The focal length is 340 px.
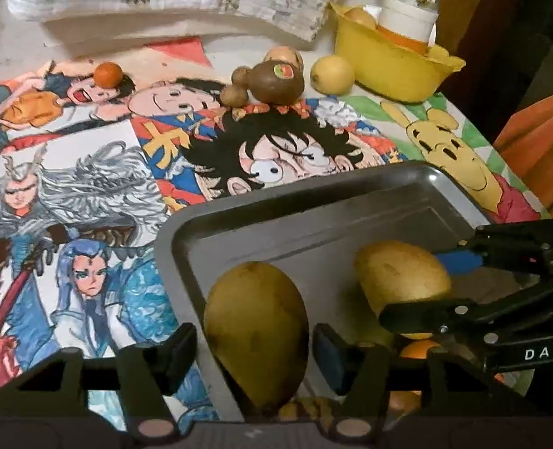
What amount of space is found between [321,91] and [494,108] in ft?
1.657

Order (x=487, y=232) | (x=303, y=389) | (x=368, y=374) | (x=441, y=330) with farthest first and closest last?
(x=487, y=232) → (x=303, y=389) → (x=441, y=330) → (x=368, y=374)

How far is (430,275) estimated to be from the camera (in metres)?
0.182

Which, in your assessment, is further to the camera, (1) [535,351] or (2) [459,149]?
(2) [459,149]

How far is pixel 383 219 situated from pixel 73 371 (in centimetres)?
26.0

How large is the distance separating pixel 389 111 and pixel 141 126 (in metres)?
0.336

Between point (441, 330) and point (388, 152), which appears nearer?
point (441, 330)

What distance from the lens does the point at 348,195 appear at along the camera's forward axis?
288 millimetres

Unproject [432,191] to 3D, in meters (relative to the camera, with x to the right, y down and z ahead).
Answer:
(0.164, -0.037, 0.328)

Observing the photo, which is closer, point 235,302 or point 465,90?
point 235,302

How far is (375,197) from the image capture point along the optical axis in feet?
0.976

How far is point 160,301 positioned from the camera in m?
0.190

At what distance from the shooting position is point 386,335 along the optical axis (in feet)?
0.685

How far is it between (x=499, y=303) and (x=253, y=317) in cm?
12.0

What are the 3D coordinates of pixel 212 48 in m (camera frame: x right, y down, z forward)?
(-0.087, -0.253, 0.428)

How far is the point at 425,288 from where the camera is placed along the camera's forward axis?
0.583 feet

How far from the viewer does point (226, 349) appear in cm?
14.2

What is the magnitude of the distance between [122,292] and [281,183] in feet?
0.516

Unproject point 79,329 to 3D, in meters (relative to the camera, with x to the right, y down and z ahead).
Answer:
(-0.112, 0.059, 0.162)

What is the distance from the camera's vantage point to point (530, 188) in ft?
1.989

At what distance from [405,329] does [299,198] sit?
0.433 feet

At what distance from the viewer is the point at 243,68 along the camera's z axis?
1.194 feet

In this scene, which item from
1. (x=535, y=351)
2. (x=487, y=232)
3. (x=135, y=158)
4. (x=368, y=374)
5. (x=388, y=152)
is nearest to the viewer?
(x=368, y=374)
